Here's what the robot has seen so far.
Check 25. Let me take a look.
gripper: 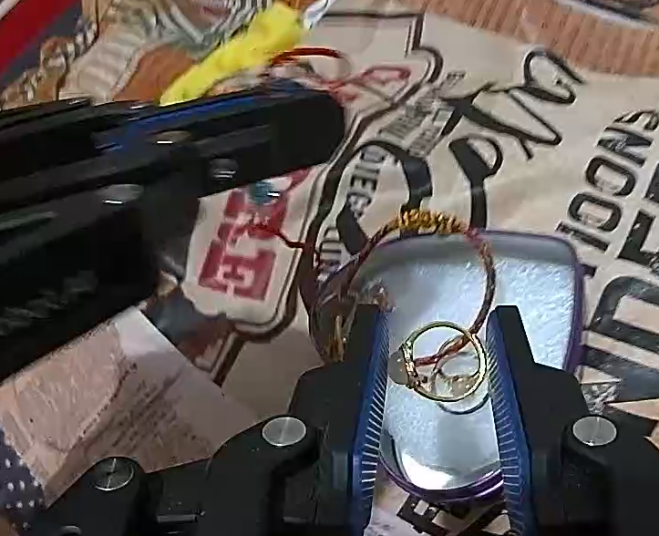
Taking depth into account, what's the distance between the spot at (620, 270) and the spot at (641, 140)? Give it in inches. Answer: roughly 2.5 inches
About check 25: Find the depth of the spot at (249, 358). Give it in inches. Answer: roughly 10.0 inches
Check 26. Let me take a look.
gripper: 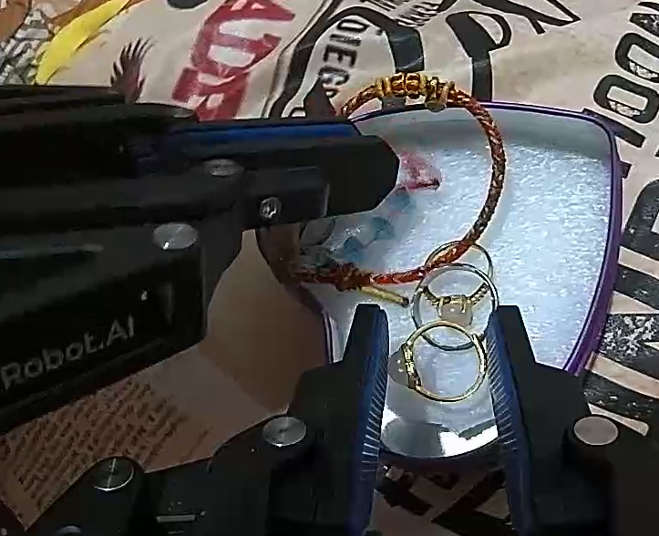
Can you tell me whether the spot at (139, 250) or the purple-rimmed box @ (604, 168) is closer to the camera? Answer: the spot at (139, 250)
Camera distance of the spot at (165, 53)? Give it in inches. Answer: roughly 9.1 inches
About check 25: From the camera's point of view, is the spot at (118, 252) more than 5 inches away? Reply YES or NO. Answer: NO
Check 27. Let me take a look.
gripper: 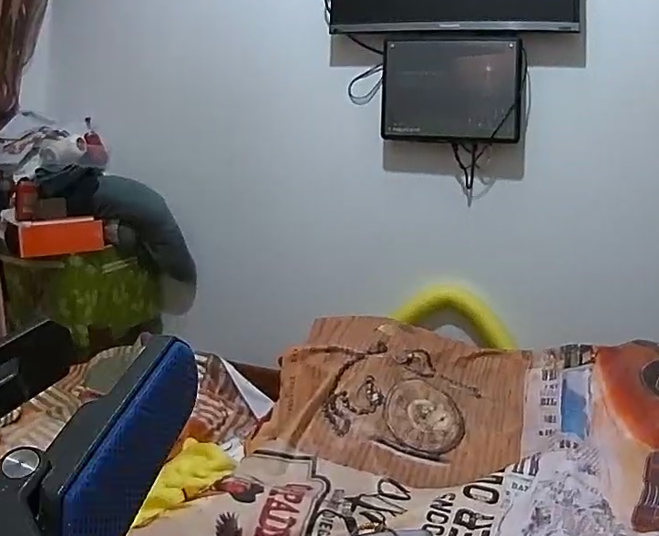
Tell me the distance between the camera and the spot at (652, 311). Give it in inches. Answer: roughly 56.8 inches
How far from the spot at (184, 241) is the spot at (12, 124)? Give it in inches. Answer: roughly 34.4 inches
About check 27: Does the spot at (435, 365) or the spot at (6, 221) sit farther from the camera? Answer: the spot at (6, 221)
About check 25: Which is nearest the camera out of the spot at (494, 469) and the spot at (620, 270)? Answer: the spot at (494, 469)
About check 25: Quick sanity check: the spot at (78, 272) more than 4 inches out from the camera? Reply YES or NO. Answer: NO
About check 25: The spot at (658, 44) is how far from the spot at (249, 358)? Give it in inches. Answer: roughly 13.8 inches
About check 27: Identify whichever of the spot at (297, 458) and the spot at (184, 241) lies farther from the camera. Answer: the spot at (184, 241)
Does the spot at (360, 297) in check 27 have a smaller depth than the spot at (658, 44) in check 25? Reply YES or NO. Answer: NO
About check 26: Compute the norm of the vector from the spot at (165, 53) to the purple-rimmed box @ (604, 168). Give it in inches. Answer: roughly 7.5 inches
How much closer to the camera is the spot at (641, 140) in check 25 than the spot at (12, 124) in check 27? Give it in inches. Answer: 67.7 inches
